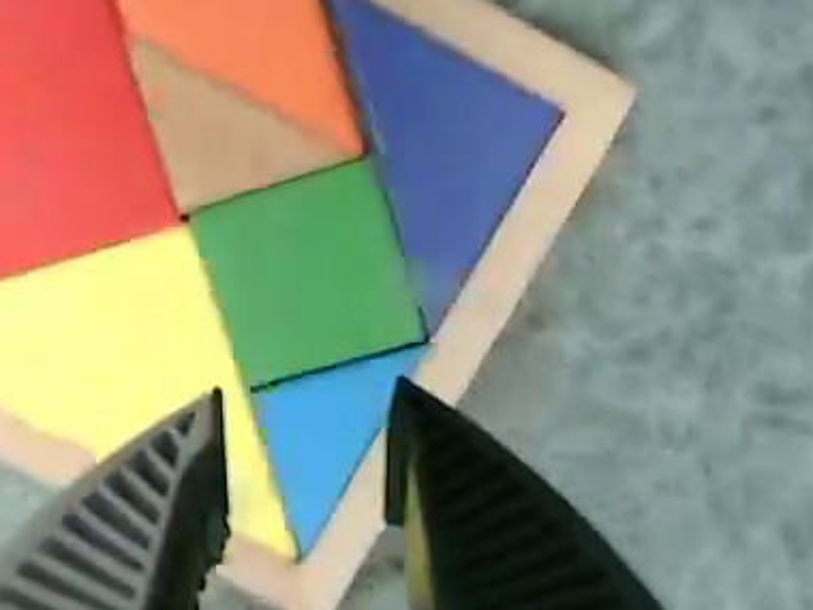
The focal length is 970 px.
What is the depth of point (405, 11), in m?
0.158
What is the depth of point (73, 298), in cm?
17.0
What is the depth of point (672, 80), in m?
0.167
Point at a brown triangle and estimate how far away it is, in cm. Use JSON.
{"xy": [219, 142], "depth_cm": 16.3}
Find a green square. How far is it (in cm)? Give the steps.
Position in the image: (304, 270)
Edges: (280, 184), (337, 365)
Span in the image = sqrt((337 - 280)^2 + (365 - 184)^2) = 190 px
True span: about 3.3 cm
Distance from the camera = focal length * true span / span in the image = 970 * 3.3 / 190 = 16.8 cm
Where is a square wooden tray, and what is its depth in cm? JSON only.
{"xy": [576, 131], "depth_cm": 16.1}
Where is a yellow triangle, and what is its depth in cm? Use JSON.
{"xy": [90, 343], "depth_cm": 17.1}
